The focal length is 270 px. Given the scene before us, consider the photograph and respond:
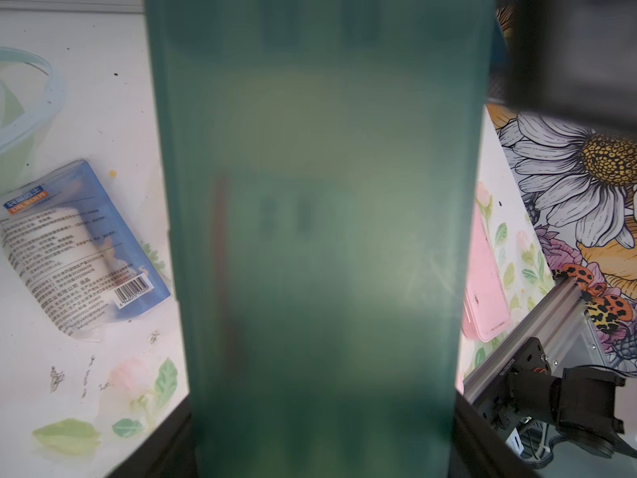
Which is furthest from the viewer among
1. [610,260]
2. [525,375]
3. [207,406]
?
[610,260]

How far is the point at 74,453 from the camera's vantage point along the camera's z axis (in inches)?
8.86

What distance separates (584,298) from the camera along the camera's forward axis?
1.894 ft

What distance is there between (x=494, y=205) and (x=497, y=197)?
0.073ft

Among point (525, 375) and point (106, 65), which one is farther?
point (525, 375)

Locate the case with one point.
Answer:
[322, 227]

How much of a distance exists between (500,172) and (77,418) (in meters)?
0.69

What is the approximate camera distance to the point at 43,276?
0.21 m

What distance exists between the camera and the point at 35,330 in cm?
22.7

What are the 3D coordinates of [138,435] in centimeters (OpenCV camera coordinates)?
(-15.4, 15.9, 24.2)

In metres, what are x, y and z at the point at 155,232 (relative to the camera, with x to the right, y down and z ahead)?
(-0.160, -0.007, 0.271)

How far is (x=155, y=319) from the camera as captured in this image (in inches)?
10.22

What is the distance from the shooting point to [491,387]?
0.41 meters

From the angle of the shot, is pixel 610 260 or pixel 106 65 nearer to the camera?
pixel 106 65

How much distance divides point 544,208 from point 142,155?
75.4cm

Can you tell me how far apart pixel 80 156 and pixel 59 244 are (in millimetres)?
91

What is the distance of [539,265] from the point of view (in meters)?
0.53

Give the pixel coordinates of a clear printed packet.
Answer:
(77, 244)

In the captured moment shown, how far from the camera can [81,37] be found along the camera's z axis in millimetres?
272
